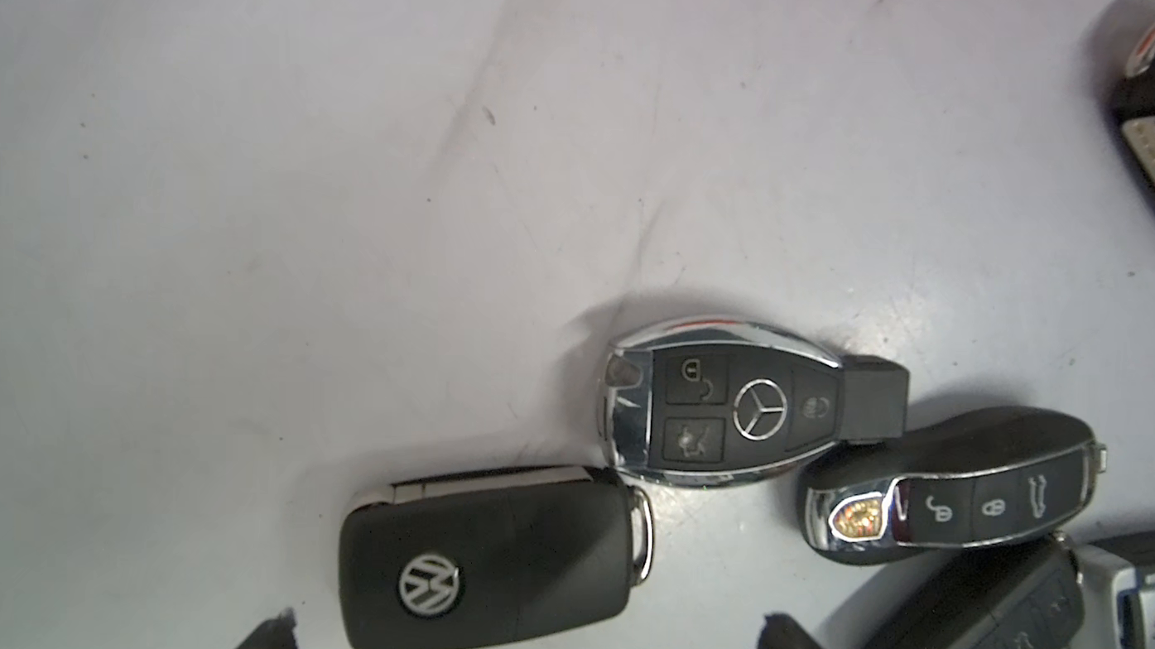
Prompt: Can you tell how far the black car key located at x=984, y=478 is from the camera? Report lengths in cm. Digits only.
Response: 13.3

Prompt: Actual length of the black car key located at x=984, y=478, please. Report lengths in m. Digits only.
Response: 0.080

